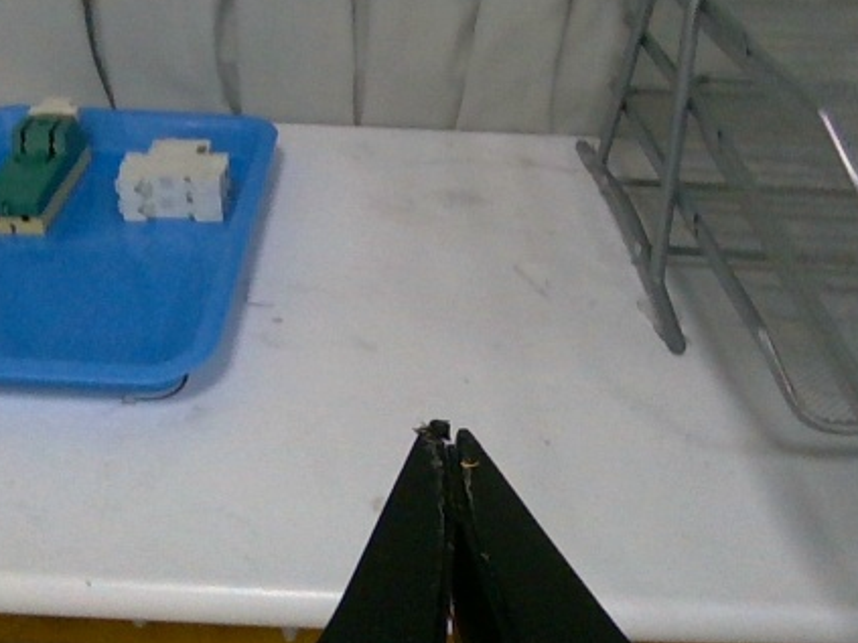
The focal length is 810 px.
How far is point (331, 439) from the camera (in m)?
0.43
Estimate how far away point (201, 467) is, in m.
0.41
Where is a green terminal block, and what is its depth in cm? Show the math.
Pixel: (43, 169)
Endpoints: (9, 158), (70, 190)
Size in the image = sqrt((70 - 9)^2 + (190 - 158)^2) = 69 px
Physical size ≈ 5.2 cm
Depth = focal length * physical size / size in the image = 810 * 5.2 / 69 = 61.0 cm
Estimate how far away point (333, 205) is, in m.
0.62
